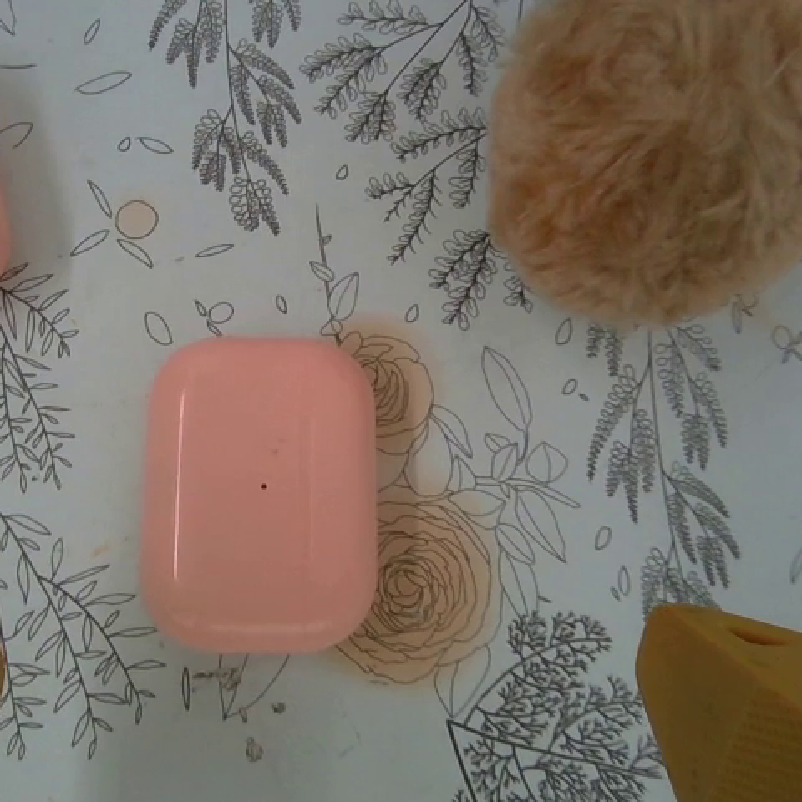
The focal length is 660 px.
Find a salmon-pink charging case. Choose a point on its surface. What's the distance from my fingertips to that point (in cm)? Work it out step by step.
Where the fingertips would meet: at (319, 639), depth ≈ 9.4 cm
Salmon-pink charging case: at (259, 475), depth ≈ 11.8 cm
Forward = object depth − fingertip depth = 11.8 − 9.4 = 2.4 cm
Right of the fingertips ≈ -1.1 cm
Down from the fingertips ≈ -2.1 cm
Straight-line distance = √(forward² + right² + down²) = √(2.4² + (-1.1)² + (-2.1)²) = 3.4 cm
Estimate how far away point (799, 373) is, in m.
0.16
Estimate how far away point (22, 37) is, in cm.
15.2
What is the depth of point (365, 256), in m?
0.15
